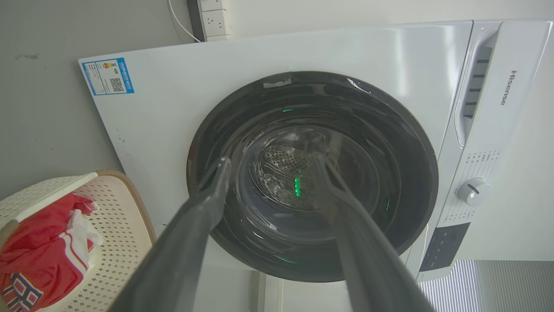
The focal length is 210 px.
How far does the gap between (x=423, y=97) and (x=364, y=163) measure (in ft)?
0.515

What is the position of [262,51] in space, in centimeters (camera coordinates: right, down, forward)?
(-2.5, -17.2, 37.4)

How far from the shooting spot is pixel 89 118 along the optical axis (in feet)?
1.593

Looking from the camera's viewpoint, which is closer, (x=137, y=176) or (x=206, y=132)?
(x=206, y=132)

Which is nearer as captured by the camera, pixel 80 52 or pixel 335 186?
pixel 335 186

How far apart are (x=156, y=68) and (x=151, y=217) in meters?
0.424

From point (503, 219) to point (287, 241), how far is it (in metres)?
0.527

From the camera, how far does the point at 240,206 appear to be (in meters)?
0.514

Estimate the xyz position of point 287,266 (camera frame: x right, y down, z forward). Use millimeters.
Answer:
(27, 294, 526)

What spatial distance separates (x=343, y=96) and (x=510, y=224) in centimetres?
55.5

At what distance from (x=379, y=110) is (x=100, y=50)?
65.1 cm

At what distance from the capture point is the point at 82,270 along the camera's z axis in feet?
1.250

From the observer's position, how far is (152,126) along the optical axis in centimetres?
48.6

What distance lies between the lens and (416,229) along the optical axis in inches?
16.81

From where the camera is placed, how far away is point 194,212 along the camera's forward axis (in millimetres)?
78

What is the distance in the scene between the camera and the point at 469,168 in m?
0.414

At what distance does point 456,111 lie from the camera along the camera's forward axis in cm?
36.2

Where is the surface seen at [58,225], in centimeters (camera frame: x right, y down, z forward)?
(-38.7, 13.5, 35.6)

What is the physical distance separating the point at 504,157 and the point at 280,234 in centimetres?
50.9

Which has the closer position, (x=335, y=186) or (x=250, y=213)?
(x=335, y=186)

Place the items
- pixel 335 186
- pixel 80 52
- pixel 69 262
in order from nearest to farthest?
pixel 335 186 < pixel 69 262 < pixel 80 52

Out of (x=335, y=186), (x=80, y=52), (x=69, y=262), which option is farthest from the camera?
(x=80, y=52)

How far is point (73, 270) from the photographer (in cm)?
36.2
